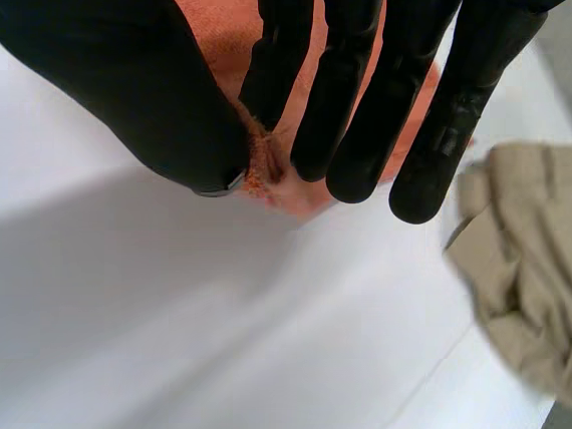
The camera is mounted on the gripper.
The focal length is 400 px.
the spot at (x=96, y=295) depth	20 centimetres
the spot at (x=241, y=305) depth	24 centimetres
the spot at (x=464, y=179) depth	37 centimetres
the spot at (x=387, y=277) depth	31 centimetres
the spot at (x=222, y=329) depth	23 centimetres
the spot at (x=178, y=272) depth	23 centimetres
